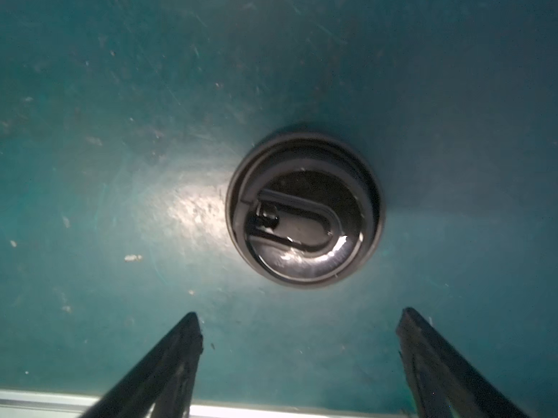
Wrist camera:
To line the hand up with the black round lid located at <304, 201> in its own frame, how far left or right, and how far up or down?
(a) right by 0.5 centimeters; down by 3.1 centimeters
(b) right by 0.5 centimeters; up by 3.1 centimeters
b
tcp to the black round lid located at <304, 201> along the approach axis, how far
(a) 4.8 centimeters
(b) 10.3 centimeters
a
